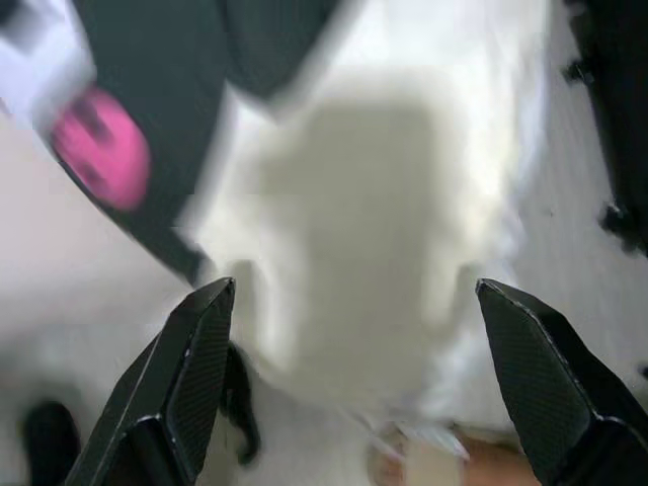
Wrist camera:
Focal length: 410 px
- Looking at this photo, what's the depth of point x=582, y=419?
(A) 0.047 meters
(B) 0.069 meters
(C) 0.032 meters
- B
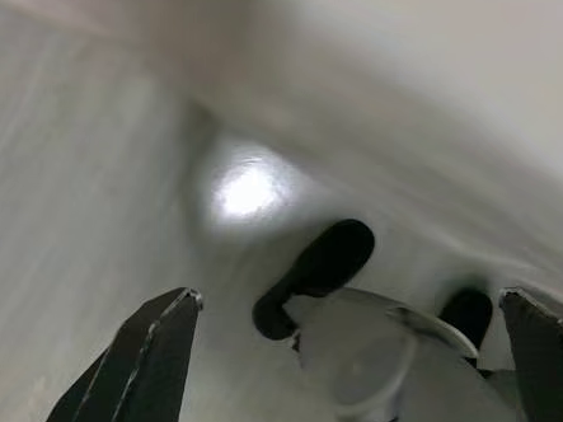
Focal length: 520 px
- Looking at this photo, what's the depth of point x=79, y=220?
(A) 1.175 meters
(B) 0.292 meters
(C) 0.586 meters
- C
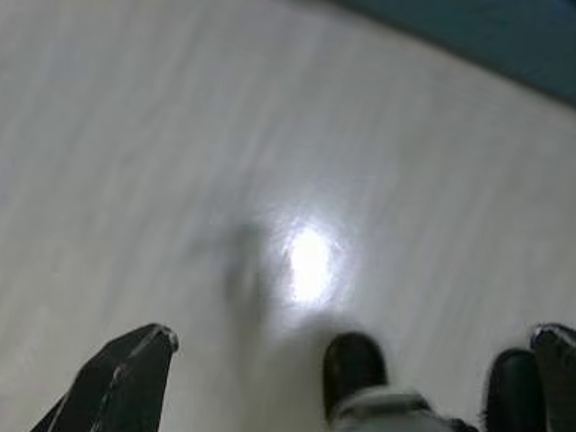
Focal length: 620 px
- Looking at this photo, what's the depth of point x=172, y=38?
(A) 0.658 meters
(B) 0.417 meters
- A
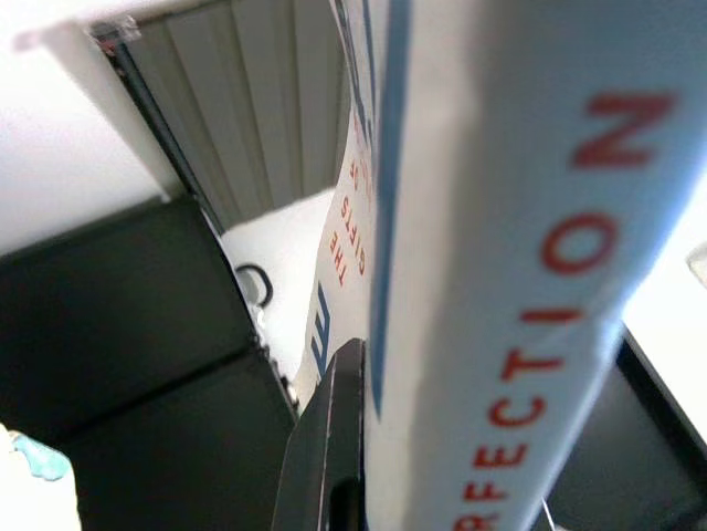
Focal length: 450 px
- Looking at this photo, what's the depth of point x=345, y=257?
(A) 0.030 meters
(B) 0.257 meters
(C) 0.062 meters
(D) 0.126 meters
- D
